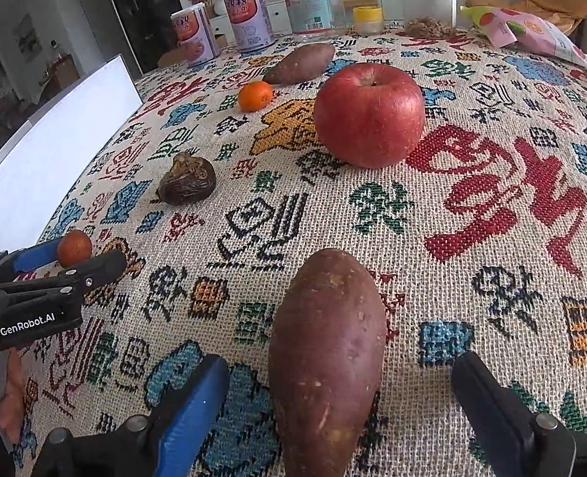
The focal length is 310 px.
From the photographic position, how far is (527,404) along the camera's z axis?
0.271ft

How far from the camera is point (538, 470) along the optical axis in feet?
0.12

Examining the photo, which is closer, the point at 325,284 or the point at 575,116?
the point at 325,284

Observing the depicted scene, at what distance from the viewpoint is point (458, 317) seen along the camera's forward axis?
4.56 inches

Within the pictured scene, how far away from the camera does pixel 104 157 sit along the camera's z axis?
1.127 ft

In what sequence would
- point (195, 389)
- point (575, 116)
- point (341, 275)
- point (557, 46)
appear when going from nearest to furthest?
point (195, 389)
point (341, 275)
point (575, 116)
point (557, 46)

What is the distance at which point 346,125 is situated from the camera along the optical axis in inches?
6.31

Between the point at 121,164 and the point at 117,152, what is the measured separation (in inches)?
1.79

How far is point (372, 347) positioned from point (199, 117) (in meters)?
0.31

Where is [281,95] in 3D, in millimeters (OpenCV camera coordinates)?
(-16, -147, 298)

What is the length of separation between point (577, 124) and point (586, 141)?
28mm

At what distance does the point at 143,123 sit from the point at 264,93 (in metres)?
0.20

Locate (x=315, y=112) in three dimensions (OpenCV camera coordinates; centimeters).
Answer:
(1.1, -7.4, 17.4)

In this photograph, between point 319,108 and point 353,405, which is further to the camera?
point 319,108

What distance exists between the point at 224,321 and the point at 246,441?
5.8 centimetres

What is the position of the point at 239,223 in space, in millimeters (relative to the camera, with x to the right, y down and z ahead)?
(-33, -9, 186)

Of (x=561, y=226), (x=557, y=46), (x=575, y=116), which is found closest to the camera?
(x=561, y=226)

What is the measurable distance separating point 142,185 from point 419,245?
0.762 ft

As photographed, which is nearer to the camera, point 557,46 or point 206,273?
point 206,273

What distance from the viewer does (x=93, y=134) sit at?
13.78 inches

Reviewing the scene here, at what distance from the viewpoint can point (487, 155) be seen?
177 millimetres

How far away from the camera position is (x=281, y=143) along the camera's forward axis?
233 mm

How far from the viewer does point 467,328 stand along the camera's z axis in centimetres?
11.2
